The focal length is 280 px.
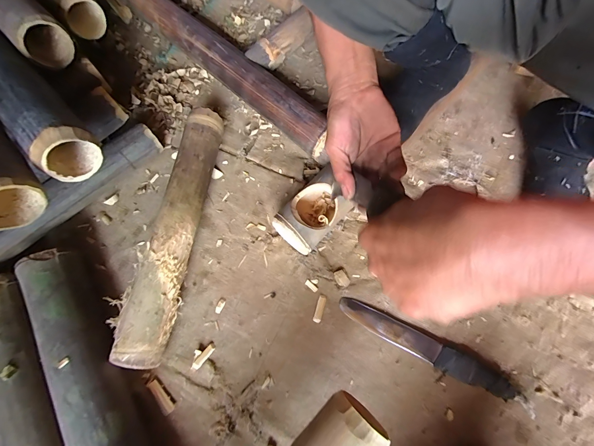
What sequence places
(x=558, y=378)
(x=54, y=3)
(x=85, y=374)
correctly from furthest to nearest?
(x=54, y=3), (x=558, y=378), (x=85, y=374)

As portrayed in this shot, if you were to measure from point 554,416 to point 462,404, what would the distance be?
122 millimetres

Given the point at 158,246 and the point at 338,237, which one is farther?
the point at 338,237

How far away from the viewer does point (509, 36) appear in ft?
1.02

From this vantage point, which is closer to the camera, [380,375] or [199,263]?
[380,375]

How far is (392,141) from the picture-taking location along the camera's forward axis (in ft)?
1.10

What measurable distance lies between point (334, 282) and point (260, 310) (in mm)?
128

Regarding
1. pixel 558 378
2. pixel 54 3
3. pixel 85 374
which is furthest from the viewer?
pixel 54 3

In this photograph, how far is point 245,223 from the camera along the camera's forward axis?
1.609 feet

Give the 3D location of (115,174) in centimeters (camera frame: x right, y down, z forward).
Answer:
(-30.8, -8.2, 47.3)

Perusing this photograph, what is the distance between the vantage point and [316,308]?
0.44 meters

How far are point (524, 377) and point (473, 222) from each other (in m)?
0.41

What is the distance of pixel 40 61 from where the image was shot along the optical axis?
1.300 ft

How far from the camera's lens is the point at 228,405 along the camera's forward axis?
0.40 m

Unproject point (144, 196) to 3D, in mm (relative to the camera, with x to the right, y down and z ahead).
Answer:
(-279, -48, 510)

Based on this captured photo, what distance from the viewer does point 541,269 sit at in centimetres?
13.8

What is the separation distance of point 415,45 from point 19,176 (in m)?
0.45

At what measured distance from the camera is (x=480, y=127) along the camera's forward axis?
1.742 ft

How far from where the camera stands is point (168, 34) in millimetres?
557

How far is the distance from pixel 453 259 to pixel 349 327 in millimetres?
309

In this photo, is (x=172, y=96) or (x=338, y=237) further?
(x=172, y=96)

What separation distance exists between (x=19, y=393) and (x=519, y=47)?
2.428 ft

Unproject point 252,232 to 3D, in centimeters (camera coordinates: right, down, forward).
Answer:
(-7.8, 1.7, 48.5)
